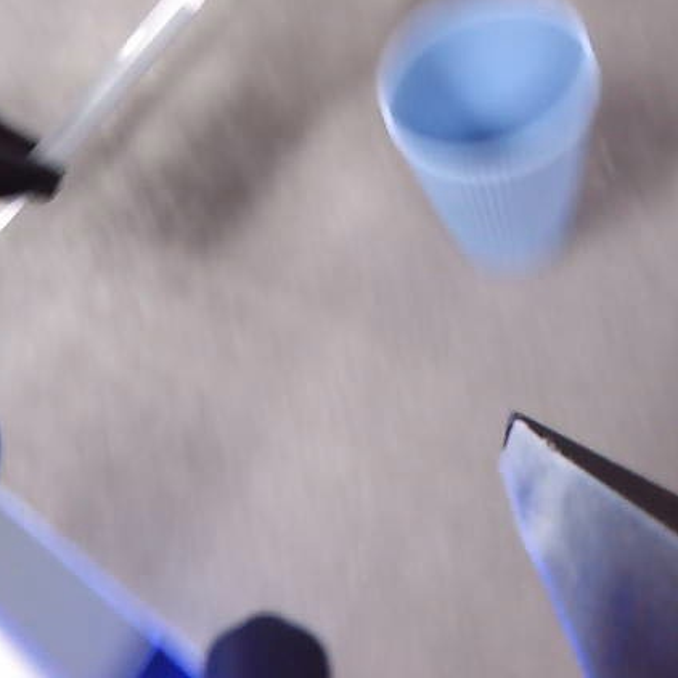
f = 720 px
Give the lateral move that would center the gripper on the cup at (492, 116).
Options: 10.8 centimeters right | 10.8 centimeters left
10.8 centimeters right

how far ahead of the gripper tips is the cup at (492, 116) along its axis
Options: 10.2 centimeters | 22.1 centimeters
22.1 centimeters

